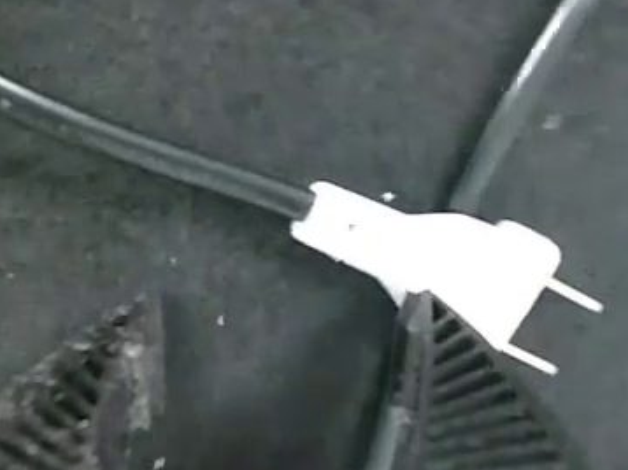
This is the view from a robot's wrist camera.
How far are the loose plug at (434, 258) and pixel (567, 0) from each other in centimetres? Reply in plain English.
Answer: Measured point to point, the loose plug at (434, 258) and pixel (567, 0) are 4.8 centimeters apart.
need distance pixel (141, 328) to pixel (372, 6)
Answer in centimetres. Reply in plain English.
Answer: The straight-line distance between pixel (141, 328) and pixel (372, 6) is 6.1 centimeters.
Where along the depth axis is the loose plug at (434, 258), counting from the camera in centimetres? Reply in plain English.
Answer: The loose plug at (434, 258) sits 12.5 centimeters from the camera.
